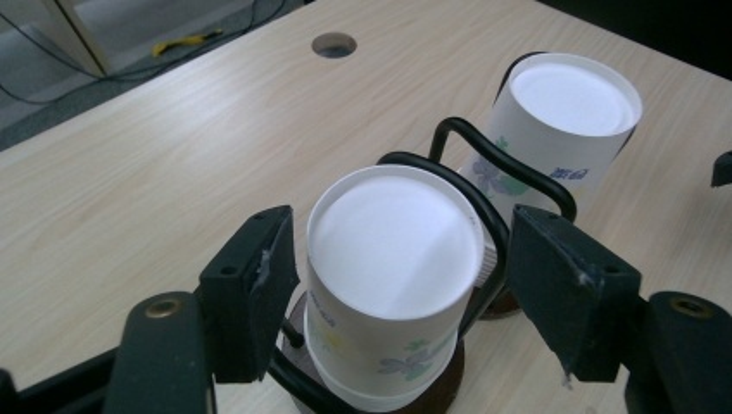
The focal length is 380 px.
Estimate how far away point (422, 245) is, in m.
0.114
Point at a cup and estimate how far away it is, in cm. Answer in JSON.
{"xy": [394, 228], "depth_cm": 11.7}
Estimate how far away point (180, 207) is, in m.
0.285
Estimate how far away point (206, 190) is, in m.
0.295
